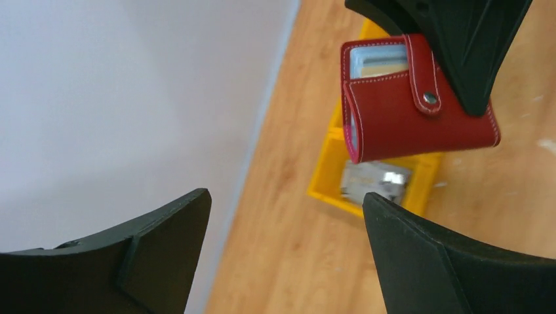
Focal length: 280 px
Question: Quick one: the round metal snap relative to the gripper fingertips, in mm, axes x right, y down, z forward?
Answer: (94, -58, 29)

